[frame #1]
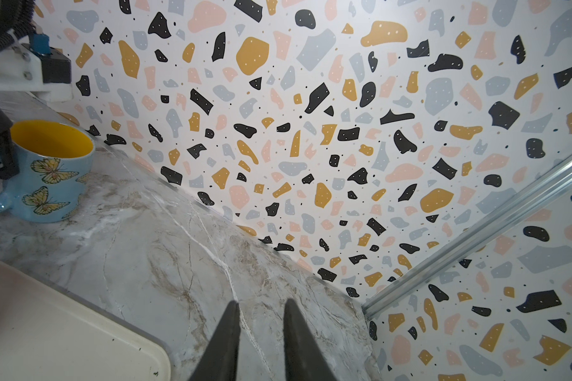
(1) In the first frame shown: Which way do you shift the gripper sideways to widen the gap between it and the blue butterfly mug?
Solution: right
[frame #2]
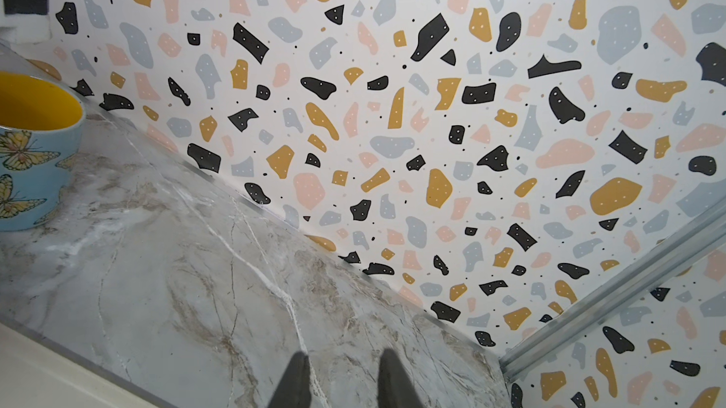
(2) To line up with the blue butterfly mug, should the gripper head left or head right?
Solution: left
